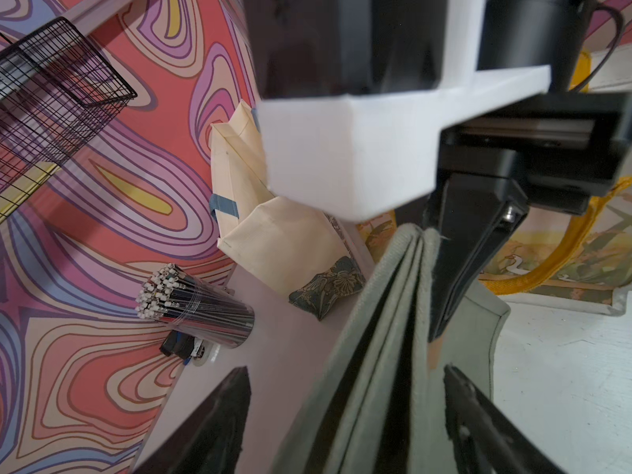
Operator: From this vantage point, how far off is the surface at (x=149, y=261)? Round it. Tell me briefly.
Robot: From the lens, the surface at (x=149, y=261) is about 22in away.
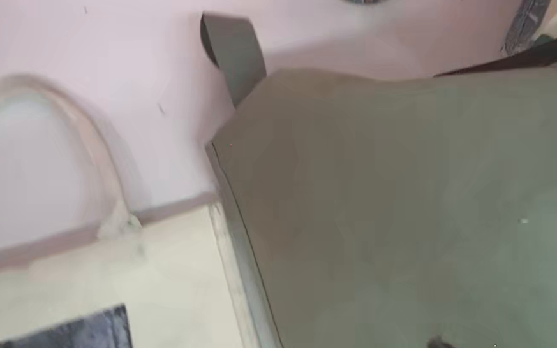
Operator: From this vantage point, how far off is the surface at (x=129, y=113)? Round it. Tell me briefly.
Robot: From the lens, the surface at (x=129, y=113) is about 16in away.
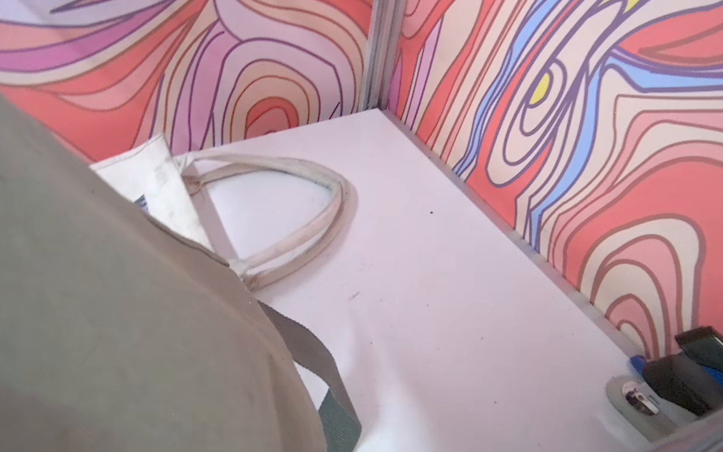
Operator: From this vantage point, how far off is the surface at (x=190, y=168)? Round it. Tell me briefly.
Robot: From the lens, the surface at (x=190, y=168) is about 20in away.
